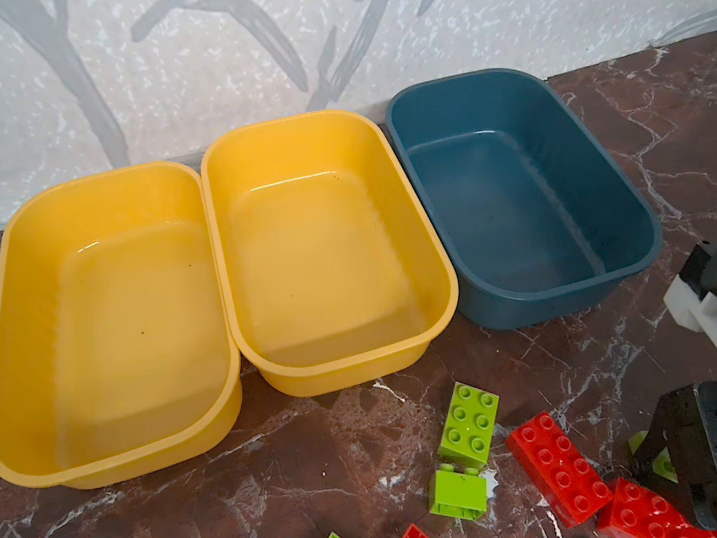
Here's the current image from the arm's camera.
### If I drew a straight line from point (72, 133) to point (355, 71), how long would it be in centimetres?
About 29.4 centimetres, straight-line.

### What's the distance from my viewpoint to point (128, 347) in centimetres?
Point (128, 347) sits about 36.3 centimetres away.

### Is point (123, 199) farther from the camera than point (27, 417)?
Yes

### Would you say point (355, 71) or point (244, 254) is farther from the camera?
Point (355, 71) sits farther back.

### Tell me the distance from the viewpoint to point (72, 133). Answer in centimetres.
About 43.8 centimetres.

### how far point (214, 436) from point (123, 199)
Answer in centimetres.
Straight line: 22.9 centimetres.

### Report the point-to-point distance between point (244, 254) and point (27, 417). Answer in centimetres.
20.2 centimetres

